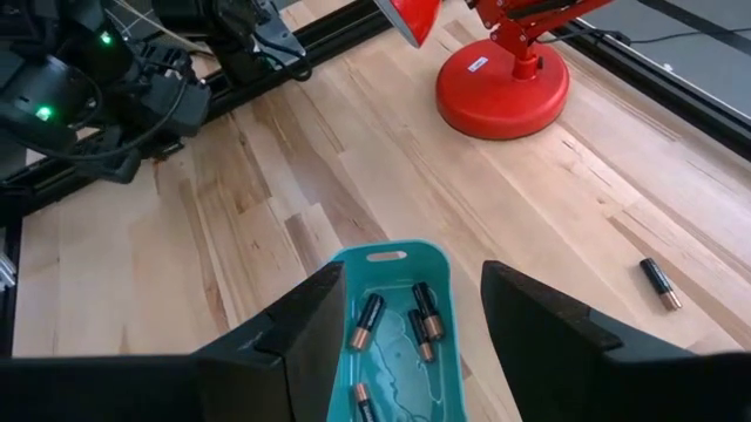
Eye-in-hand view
| sideways move to the red desk lamp at 501,86 (inches) | 5 right |
| wrist-cam vertical offset from the gripper's centerline to the teal tray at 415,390 (inches) | 7 down |
| TCP to the red desk lamp at 501,86 along tool axis (inches) | 14 |
| the teal tray camera depth (inches) | 12 |
